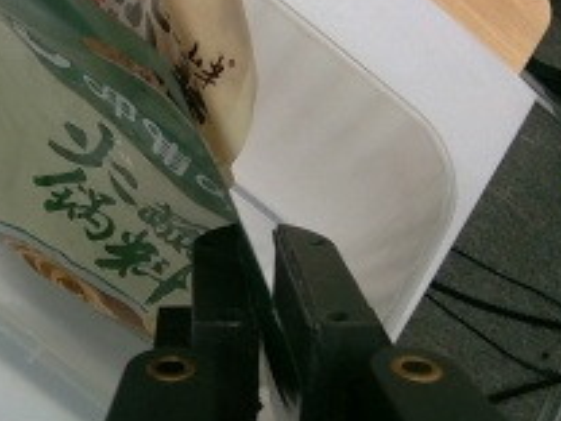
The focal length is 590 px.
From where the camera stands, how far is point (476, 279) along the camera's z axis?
1062 mm

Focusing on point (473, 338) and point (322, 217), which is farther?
point (473, 338)

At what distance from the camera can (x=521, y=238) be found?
1.120 meters

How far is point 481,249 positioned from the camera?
108.3 centimetres

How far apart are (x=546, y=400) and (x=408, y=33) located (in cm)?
91.8

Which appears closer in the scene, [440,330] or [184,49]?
[184,49]

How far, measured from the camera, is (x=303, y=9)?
0.294 metres

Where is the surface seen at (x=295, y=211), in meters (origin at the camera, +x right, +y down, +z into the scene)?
(0.005, 0.001, 0.248)

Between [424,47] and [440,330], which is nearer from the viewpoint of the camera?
[424,47]

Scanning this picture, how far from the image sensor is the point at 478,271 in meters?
1.068

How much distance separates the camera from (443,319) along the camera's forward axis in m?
1.018

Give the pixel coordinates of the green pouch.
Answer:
[82,157]

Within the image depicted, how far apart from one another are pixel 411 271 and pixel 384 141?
4.2 cm

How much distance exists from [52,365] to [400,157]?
142mm

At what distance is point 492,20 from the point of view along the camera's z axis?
36.4cm

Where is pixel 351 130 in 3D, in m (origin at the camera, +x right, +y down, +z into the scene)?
(0.022, -0.025, 0.194)

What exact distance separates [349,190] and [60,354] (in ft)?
0.399

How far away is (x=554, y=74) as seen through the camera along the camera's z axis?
1212 millimetres
